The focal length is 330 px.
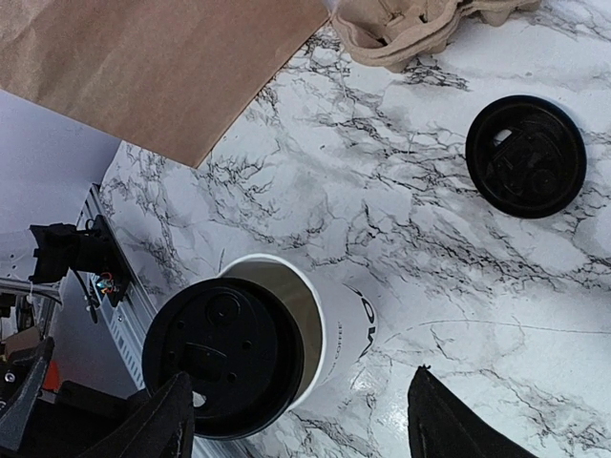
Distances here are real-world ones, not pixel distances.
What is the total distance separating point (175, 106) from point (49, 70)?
5.66 inches

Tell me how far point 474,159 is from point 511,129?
0.047 metres

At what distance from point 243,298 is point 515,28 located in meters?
0.313

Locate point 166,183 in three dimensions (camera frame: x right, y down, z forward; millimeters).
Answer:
(-187, -61, 443)

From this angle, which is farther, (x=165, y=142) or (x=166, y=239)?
(x=166, y=239)

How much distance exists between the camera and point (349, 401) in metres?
0.237

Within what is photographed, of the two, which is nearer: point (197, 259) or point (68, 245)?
point (197, 259)

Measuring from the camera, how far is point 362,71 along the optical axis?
297mm

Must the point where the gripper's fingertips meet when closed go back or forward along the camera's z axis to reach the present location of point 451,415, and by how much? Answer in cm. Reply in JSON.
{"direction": "back", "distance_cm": 2.8}

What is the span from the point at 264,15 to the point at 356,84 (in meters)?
0.124

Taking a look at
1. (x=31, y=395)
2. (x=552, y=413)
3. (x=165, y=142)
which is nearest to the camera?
(x=31, y=395)

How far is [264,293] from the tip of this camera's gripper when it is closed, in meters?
0.068

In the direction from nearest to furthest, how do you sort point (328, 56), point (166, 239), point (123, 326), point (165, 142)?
point (328, 56), point (165, 142), point (166, 239), point (123, 326)

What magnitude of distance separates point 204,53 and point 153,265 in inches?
11.06

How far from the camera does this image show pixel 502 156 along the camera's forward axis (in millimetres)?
206

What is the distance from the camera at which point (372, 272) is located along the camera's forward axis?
0.828ft

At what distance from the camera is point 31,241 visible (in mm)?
359

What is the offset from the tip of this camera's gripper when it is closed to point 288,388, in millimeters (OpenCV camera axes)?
(-5, 23, 46)

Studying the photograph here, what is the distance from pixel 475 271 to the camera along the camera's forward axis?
8.19 inches

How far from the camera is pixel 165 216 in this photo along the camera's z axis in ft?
1.398

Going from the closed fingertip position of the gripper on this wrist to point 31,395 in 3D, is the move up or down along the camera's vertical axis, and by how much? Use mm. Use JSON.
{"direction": "down", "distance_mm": 32}

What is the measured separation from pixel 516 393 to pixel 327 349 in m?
0.151

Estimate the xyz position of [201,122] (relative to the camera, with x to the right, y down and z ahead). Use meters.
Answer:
(-0.112, -0.121, 0.361)

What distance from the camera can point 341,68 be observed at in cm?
31.2

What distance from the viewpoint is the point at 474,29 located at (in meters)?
0.237

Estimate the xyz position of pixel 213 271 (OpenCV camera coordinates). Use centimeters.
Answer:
(-9.2, 4.9, 35.0)
